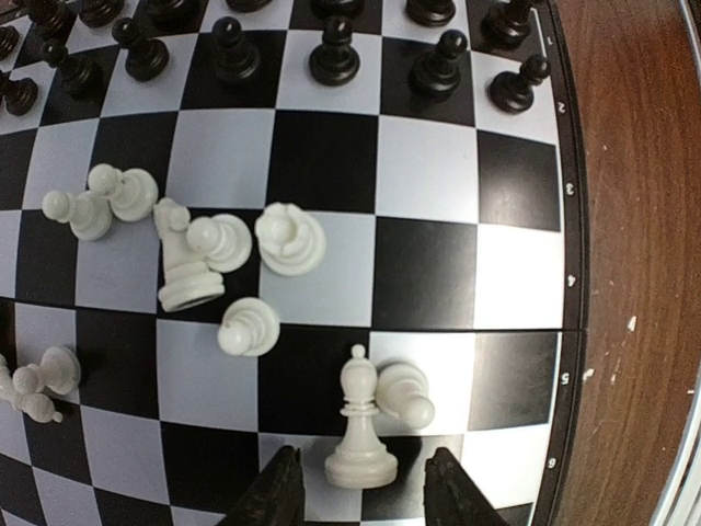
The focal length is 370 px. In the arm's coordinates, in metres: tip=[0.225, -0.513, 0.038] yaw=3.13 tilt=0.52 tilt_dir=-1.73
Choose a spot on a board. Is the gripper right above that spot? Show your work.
Board: at (449, 205)
Spot straight below the gripper: (364, 464)
Gap right in the picture ≈ 0.026 m
Gap up in the picture ≈ 0.074 m
Picture right, in the arm's axes = (cos(yaw), sin(yaw)) = (cos(3.13), sin(3.13)) = (-1.000, 0.012)
Picture up, in the arm's axes = (-sin(yaw), cos(yaw)) = (-0.012, -1.000)
Move = gap right × picture right + gap up × picture up = 0.026 × (-1.000, 0.012) + 0.074 × (-0.012, -1.000) = (-0.027, -0.074) m
Target = tip + move = (0.225, -0.513) + (-0.027, -0.074) = (0.198, -0.587) m
Length of the move = √((-0.027)² + (-0.074)²) = 0.079 m
Lined up (within 0.02 m)? 0.079 ≥ 0.02, so no
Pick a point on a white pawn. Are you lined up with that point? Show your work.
White pawn: at (85, 210)
Spot straight below the gripper: (364, 464)
Gap right in the picture ≈ -0.082 m
Gap up in the picture ≈ 0.071 m
Picture right, in the arm's axes = (cos(yaw), sin(yaw)) = (cos(3.13), sin(3.13)) = (-1.000, 0.012)
Picture up, in the arm's axes = (-sin(yaw), cos(yaw)) = (-0.012, -1.000)
Move = gap right × picture right + gap up × picture up = -0.082 × (-1.000, 0.012) + 0.071 × (-0.012, -1.000) = (0.081, -0.072) m
Target = tip + move = (0.225, -0.513) + (0.081, -0.072) = (0.306, -0.585) m
Length of the move = √(0.081² + (-0.072)²) = 0.108 m
Lined up (within 0.02 m)? 0.108 ≥ 0.02, so no
